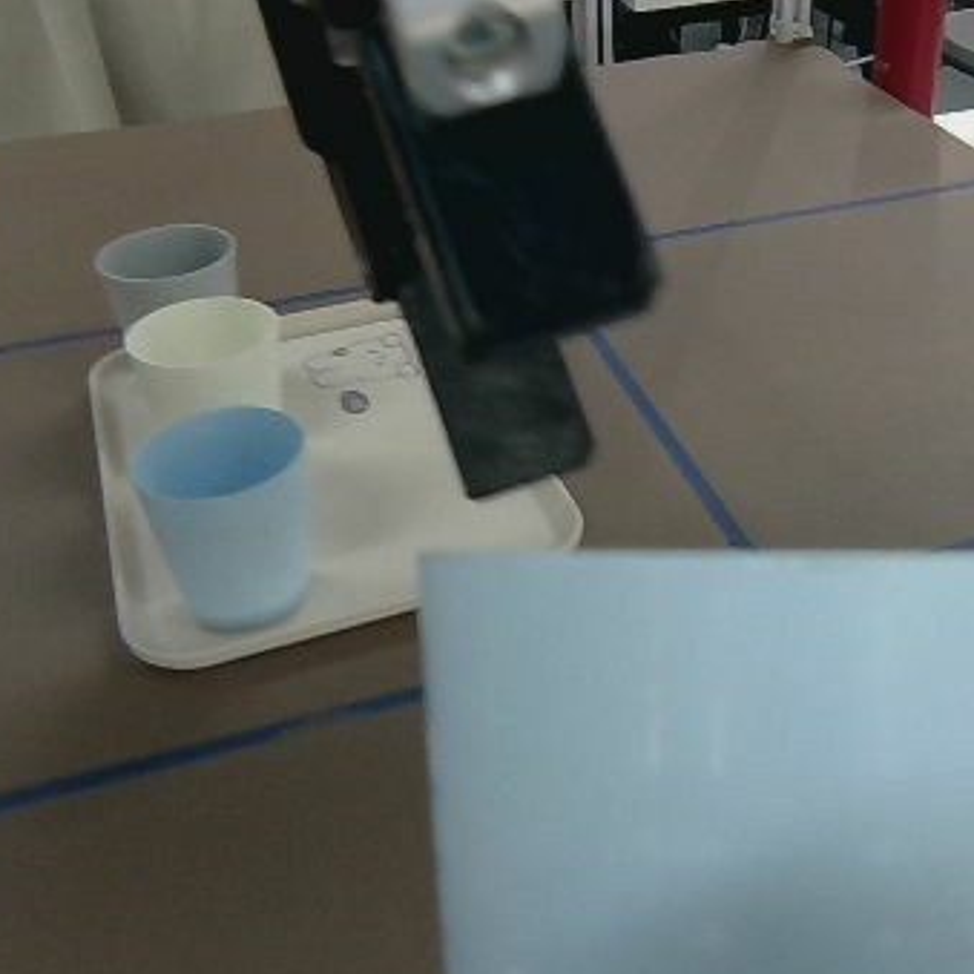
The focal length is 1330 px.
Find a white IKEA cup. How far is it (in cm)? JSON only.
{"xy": [205, 351], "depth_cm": 71.4}
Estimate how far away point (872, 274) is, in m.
0.929
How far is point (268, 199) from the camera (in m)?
1.045
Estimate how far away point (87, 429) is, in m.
0.769
